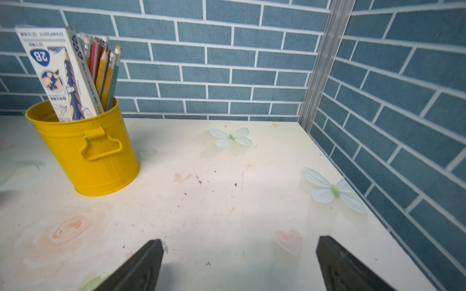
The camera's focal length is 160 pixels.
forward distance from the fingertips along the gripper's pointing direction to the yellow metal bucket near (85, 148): 12.4 cm
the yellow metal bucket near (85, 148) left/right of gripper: Left
